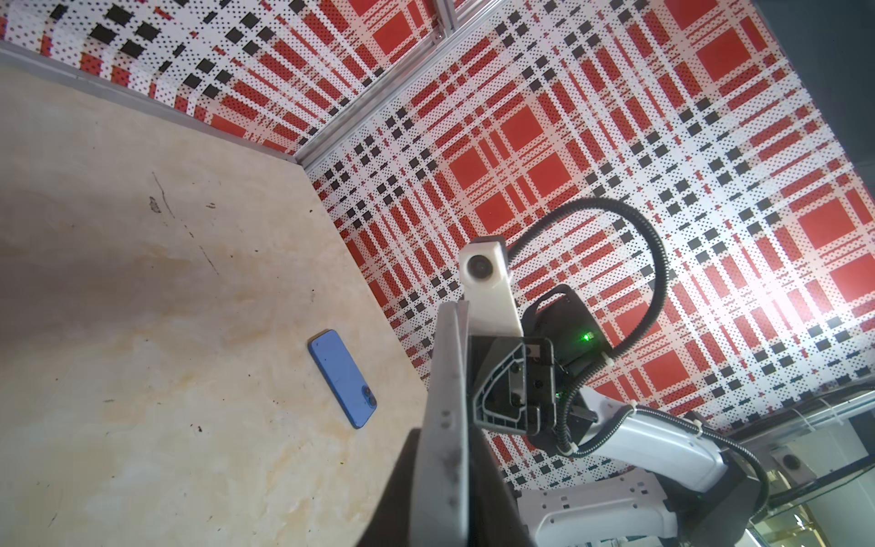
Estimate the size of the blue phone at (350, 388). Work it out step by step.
Actual span ≈ 14.6 cm
Edges: (319, 335), (368, 419)
Span in pixels = sqrt((368 - 319)^2 + (419 - 335)^2) = 97 px
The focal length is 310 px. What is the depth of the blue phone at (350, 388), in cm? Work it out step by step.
Distance = focal length * actual span / span in pixels = 310 * 14.6 / 97 = 46.7 cm
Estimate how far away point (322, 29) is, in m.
0.53
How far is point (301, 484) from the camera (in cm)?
35.3
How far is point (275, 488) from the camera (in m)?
0.33
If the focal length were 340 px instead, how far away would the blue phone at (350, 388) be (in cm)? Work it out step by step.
Distance = focal length * actual span / span in pixels = 340 * 14.6 / 97 = 51.2 cm
